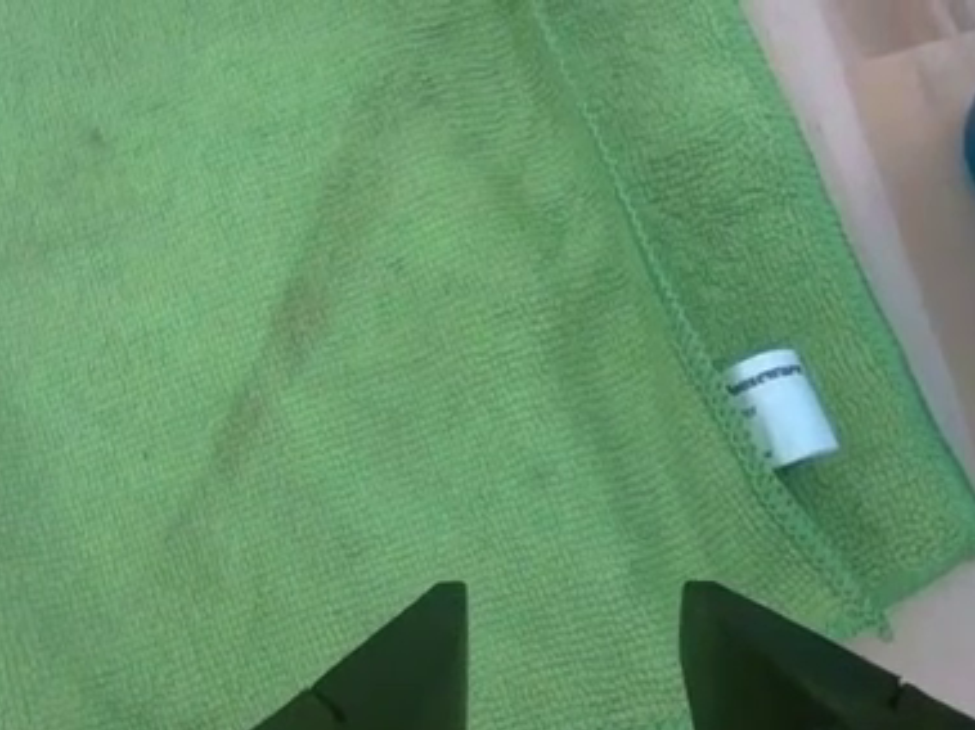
true length of the small white tag at pixel (767, 386) = 2 cm
depth to the green towel at pixel (322, 268) = 19 cm
